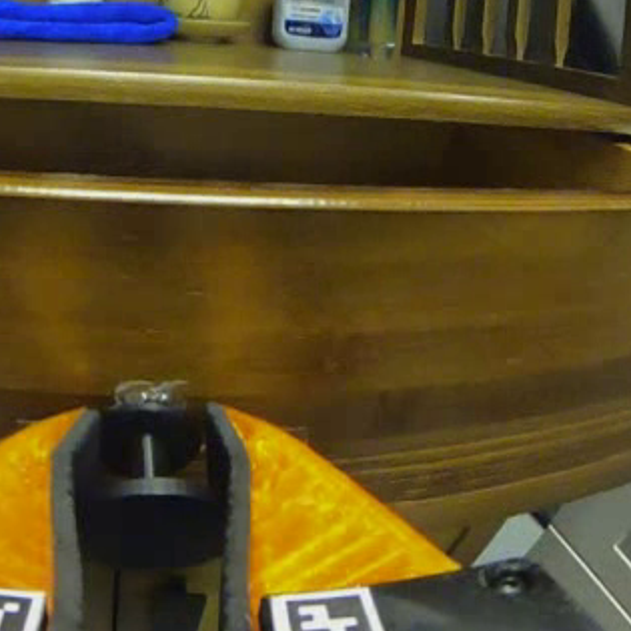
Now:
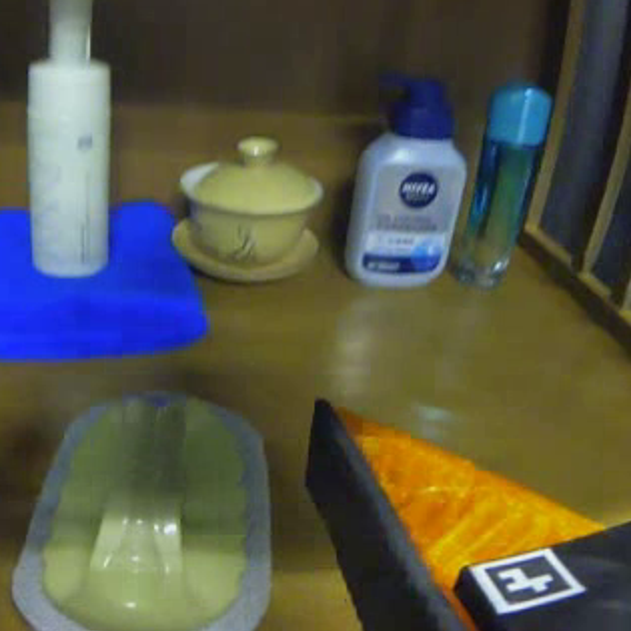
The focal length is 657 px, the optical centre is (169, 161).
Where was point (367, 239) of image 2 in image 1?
[286, 8]
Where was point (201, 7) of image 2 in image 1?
out of view
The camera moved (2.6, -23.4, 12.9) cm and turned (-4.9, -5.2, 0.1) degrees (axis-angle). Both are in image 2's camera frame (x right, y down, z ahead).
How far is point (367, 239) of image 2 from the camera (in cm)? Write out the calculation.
In image 1: (286, 8)
Lens distortion: too large to triangulate
Estimated depth ≈ 35.9 cm
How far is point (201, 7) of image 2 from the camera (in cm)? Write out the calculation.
In image 1: out of view, so can't triangulate
Estimated depth ≈ 40.1 cm
